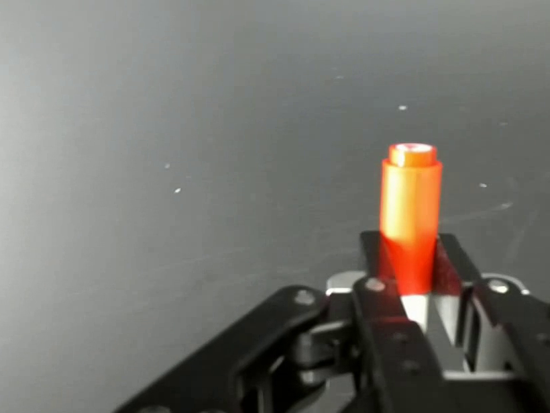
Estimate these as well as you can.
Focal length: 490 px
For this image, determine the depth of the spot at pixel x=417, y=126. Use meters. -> 0.253 meters
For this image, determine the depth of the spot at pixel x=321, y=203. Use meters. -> 0.255 meters
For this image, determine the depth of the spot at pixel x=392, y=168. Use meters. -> 0.154 meters
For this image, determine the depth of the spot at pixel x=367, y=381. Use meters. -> 0.096 meters
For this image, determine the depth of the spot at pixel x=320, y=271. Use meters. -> 0.257 meters
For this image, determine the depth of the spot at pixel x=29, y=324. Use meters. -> 0.258 meters
